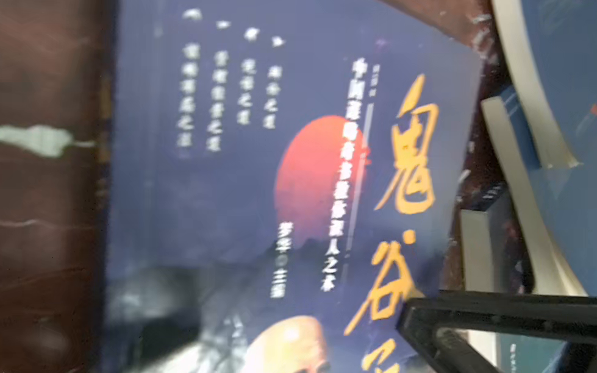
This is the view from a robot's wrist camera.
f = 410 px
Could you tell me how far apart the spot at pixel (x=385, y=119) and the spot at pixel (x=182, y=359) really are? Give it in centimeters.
9.6 cm

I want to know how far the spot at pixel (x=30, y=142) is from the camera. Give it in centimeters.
8.2 cm

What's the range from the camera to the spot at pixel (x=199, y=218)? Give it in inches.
3.9 in

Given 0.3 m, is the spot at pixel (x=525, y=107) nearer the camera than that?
yes

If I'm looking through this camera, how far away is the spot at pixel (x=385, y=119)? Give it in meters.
0.145 m

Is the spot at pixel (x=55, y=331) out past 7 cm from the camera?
yes

